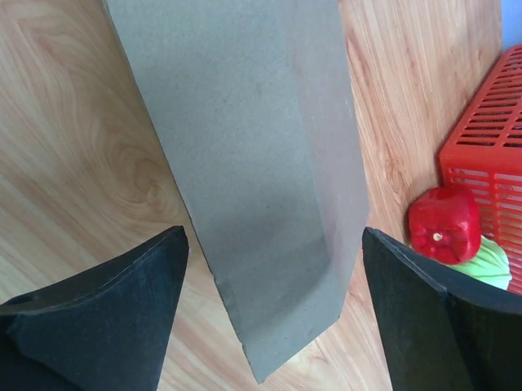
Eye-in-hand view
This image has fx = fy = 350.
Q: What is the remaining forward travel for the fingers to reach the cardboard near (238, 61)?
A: roughly 0.018 m
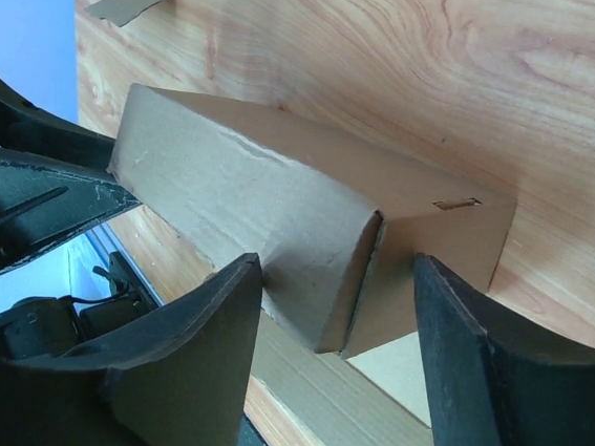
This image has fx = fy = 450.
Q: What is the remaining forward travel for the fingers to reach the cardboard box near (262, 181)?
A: roughly 0.027 m
